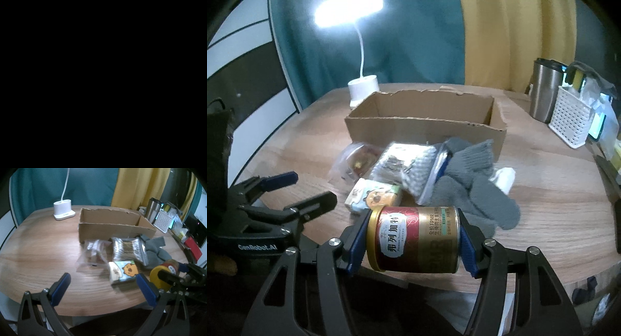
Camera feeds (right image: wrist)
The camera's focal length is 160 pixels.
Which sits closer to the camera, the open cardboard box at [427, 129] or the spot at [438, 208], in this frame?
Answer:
spot at [438, 208]
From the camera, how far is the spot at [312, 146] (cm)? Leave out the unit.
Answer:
32.6
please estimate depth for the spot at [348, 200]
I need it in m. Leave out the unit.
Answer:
0.192
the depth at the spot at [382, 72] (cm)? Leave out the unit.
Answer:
53.4
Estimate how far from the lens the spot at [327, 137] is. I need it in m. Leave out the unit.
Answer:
0.338
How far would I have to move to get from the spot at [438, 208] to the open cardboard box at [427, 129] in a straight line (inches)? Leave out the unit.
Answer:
5.1
